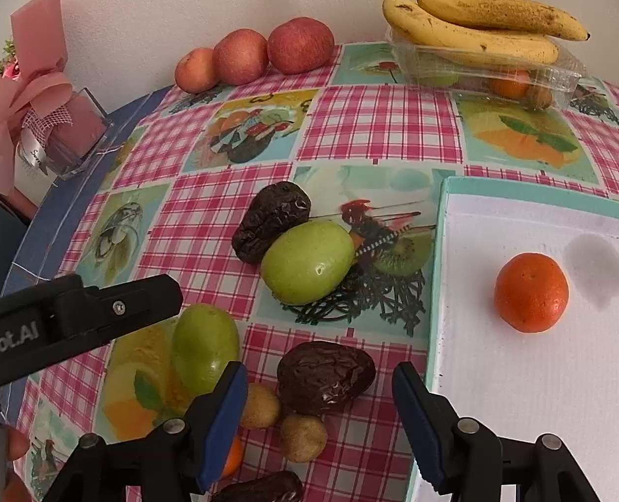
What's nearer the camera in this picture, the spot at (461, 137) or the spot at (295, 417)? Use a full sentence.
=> In this photo, of the spot at (461, 137) and the spot at (295, 417), the one closer to the camera is the spot at (295, 417).
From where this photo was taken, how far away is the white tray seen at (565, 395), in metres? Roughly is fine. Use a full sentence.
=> The white tray seen at (565, 395) appears at a camera distance of 0.10 m.
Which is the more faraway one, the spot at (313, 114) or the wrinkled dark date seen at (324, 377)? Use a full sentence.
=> For the spot at (313, 114) versus the wrinkled dark date seen at (324, 377), the deeper object is the spot at (313, 114).
